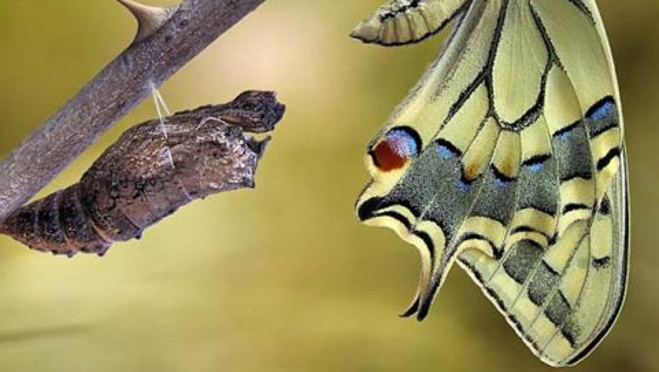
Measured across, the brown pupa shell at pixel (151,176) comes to 0.8 cm.
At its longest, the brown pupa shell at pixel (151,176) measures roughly 2.7 cm.
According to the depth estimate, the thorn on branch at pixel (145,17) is 13.4 cm from the camera.
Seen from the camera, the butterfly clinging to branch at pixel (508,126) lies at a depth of 15.6 cm.
